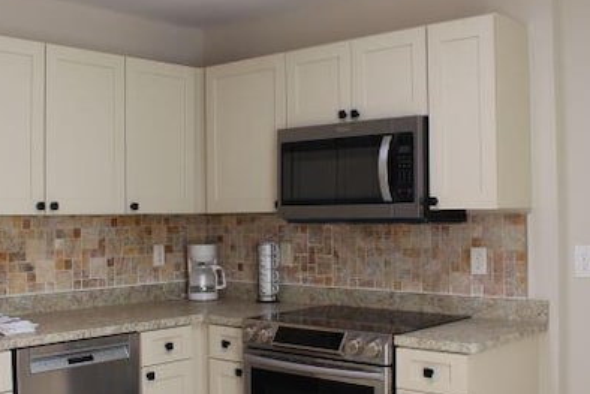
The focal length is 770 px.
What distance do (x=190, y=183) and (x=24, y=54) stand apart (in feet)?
3.55

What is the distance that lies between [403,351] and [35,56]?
6.48ft

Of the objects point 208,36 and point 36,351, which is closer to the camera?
point 36,351

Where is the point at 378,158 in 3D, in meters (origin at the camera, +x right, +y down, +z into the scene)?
(0.34, -0.16, 3.17)

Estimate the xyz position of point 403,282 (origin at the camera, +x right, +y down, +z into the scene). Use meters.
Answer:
(0.50, 0.39, 3.55)

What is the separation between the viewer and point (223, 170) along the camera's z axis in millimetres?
3913

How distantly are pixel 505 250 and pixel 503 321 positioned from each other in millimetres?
293

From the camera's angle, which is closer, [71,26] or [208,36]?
[71,26]

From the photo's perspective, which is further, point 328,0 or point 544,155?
point 328,0

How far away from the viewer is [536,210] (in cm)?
318

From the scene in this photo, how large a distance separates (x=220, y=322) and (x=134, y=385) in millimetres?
477

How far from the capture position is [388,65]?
10.6ft

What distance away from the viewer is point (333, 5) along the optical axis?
383 centimetres

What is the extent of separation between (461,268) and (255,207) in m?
1.04

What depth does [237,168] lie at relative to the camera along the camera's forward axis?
12.6 feet

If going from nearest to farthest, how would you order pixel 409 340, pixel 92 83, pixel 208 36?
pixel 409 340 < pixel 92 83 < pixel 208 36

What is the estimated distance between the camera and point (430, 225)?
3485 millimetres

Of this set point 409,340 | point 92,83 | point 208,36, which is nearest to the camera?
point 409,340

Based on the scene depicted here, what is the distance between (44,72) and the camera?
131 inches

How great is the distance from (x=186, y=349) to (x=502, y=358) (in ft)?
4.63

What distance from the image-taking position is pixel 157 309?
3716mm

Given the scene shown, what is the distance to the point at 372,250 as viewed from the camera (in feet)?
12.0

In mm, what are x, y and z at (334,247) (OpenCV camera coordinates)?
(196, 253, 3817)
